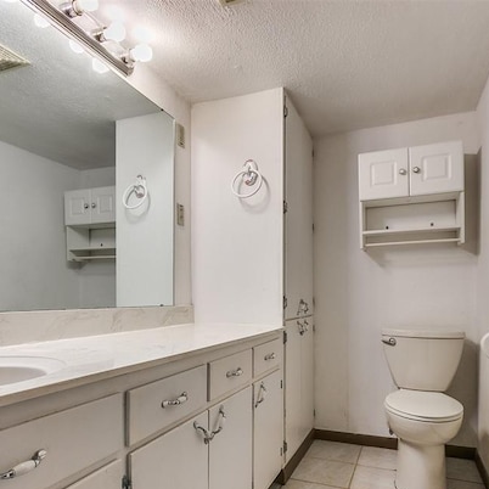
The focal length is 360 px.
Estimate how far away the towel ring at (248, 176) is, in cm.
202.1
